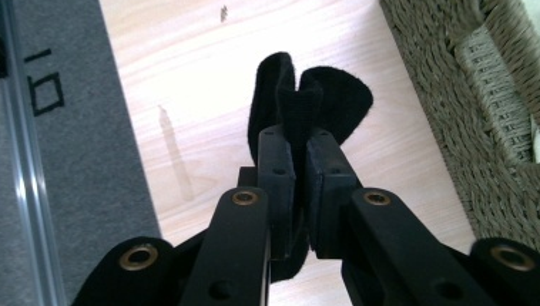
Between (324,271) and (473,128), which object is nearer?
(473,128)

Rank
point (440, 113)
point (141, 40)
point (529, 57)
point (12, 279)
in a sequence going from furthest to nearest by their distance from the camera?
point (12, 279)
point (141, 40)
point (440, 113)
point (529, 57)

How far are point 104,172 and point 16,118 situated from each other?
0.374 meters

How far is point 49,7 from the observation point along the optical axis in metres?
1.065

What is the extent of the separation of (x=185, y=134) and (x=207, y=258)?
0.745 ft

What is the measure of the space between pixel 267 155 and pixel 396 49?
218 mm

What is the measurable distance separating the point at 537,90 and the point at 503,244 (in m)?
0.119

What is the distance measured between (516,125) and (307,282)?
0.677 ft

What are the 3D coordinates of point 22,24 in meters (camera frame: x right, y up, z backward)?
(-0.859, 0.444, -1.069)

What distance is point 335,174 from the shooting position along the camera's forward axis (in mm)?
84

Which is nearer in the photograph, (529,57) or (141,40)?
(529,57)

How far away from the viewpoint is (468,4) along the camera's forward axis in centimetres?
16.5

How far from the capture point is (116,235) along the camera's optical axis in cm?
94.3

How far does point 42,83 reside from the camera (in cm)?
103.0

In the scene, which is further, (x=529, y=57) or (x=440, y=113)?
(x=440, y=113)

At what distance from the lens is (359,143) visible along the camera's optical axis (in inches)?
10.06

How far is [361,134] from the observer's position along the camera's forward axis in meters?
0.256

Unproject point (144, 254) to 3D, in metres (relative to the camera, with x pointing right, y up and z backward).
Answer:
(-0.026, -0.021, -0.063)

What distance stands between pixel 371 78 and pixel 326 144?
18.0 centimetres

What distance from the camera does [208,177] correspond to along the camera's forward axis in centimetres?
26.6

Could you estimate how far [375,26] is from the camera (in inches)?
10.48

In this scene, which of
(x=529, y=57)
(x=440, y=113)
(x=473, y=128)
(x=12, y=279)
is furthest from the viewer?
(x=12, y=279)

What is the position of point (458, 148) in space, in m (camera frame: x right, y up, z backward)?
(0.137, 0.003, -0.223)
